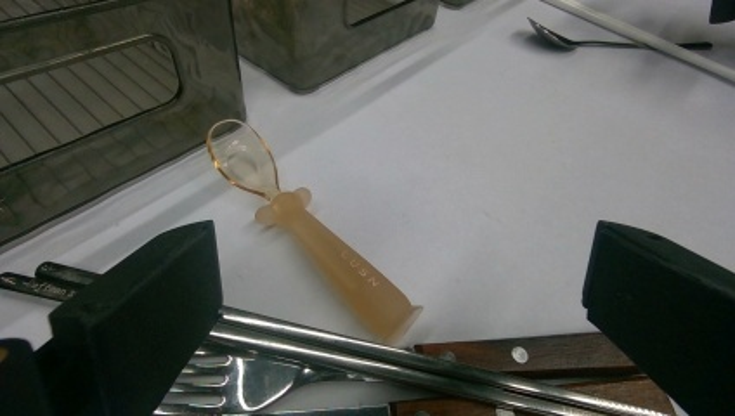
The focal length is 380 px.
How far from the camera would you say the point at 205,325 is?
3.23 inches

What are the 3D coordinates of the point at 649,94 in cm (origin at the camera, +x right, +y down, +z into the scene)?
(20.9, -8.5, 27.8)

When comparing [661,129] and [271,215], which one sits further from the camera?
[661,129]

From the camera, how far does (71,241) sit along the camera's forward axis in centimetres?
15.4

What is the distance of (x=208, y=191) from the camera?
0.583 feet

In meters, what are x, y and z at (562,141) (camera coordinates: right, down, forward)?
(0.120, -0.041, 0.231)

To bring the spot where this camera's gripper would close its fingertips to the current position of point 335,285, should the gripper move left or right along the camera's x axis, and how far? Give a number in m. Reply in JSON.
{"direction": "left", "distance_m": 0.022}

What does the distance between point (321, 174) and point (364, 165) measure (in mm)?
24

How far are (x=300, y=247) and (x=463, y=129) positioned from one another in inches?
4.95

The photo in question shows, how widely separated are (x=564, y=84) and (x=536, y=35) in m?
0.071

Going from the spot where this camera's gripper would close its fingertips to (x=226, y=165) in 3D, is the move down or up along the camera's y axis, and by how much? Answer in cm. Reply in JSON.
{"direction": "up", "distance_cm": 2.9}

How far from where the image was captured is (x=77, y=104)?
20.0 centimetres

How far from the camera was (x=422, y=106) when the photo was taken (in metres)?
0.238

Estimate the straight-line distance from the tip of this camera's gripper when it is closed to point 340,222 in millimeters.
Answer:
65

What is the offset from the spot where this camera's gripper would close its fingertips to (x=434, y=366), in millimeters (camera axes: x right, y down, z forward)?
(13, 47, 15)

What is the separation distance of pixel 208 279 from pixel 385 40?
0.228 meters

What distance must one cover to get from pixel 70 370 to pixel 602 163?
25.2 cm

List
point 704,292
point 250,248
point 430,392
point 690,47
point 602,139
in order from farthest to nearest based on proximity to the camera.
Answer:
point 690,47 > point 602,139 > point 250,248 > point 430,392 > point 704,292

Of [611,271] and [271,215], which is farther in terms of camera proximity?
[271,215]

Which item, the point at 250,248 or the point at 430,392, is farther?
the point at 250,248

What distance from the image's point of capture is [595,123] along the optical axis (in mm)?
246

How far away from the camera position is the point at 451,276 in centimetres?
16.4

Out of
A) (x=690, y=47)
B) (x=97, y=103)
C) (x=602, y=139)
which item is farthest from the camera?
(x=690, y=47)

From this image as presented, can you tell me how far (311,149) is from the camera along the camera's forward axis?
20.3 centimetres

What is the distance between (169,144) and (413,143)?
0.126 metres

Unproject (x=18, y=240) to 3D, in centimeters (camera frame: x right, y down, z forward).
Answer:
(-14.2, 1.3, 15.2)

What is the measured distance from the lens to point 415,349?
0.438 ft
